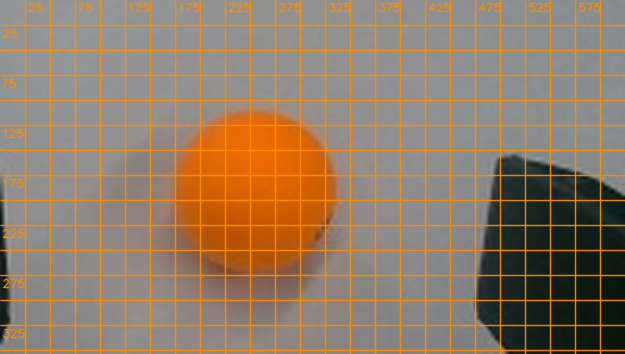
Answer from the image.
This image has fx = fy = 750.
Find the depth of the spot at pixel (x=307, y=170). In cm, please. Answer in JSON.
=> {"result_cm": 17.8}
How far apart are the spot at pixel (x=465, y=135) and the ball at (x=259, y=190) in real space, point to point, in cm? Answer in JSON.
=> {"result_cm": 9.3}
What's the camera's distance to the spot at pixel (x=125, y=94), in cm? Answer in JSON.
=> {"result_cm": 21.6}
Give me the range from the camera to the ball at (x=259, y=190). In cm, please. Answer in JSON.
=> {"result_cm": 17.4}
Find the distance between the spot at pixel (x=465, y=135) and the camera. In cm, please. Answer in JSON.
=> {"result_cm": 24.4}
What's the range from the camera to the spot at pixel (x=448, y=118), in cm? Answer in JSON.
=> {"result_cm": 24.6}
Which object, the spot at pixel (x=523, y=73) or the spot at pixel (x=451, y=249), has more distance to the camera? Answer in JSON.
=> {"result": "spot at pixel (x=523, y=73)"}
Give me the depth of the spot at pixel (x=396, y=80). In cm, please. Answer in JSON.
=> {"result_cm": 24.9}
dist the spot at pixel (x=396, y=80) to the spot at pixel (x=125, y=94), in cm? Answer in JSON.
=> {"result_cm": 8.8}
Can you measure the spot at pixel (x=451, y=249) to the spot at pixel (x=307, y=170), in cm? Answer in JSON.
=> {"result_cm": 6.2}
